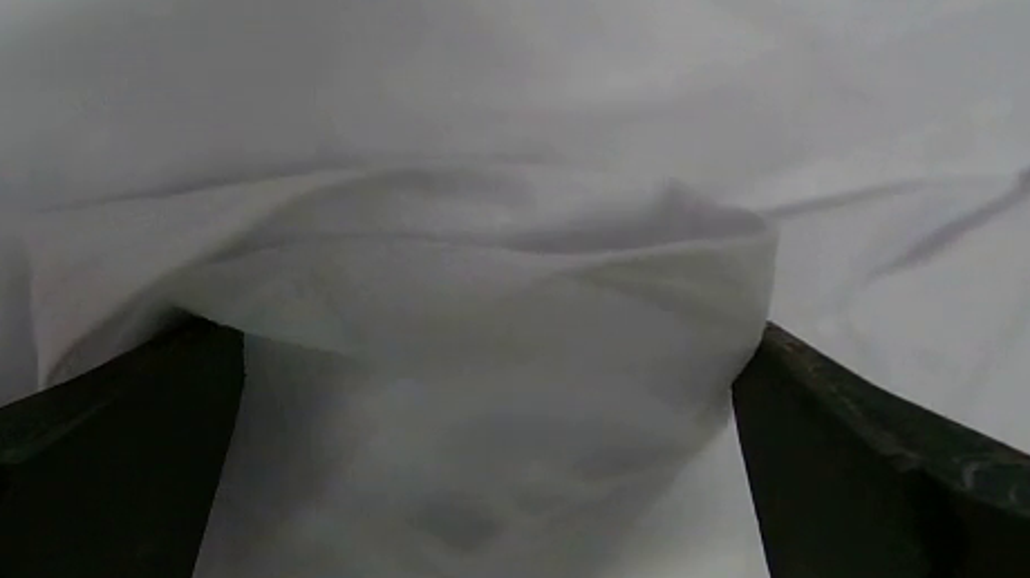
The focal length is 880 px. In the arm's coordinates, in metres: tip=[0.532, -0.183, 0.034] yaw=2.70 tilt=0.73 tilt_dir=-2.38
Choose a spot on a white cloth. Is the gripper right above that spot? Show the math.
White cloth: pixel (487, 254)
Going straight down, the gripper lands at: (475, 329)
Error right in the image ≈ 0.003 m
Error up in the image ≈ 0.013 m
Image right, in the arm's axes = (cos(yaw), sin(yaw)) = (cos(2.70), sin(2.70)) = (-0.904, 0.427)
Image up, in the arm's axes = (-sin(yaw), cos(yaw)) = (-0.427, -0.904)
Move = error right × image right + error up × image up = 0.003 × (-0.904, 0.427) + 0.013 × (-0.427, -0.904) = (-0.008, -0.010) m
Target = tip + move = (0.532, -0.183) + (-0.008, -0.010) = (0.524, -0.193) m
Distance to move = √((-0.008)² + (-0.010)²) = 0.013 m
Lined up (within 0.02 m)? 0.013 < 0.02, so yes
